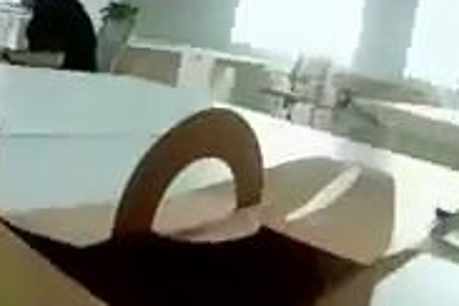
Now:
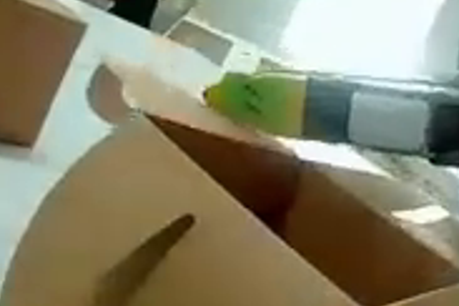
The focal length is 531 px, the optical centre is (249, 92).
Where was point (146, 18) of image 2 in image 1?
[90, 58]
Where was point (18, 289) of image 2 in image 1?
out of view
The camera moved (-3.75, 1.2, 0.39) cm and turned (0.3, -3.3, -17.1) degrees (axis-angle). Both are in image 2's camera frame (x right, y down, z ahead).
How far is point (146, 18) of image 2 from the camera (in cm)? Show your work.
Match in image 1: (90, 58)
Lens distortion: too large to triangulate
Estimated depth ≈ 256.1 cm
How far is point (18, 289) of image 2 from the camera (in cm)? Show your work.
Match in image 1: out of view, so can't triangulate
Estimated depth ≈ 12.3 cm
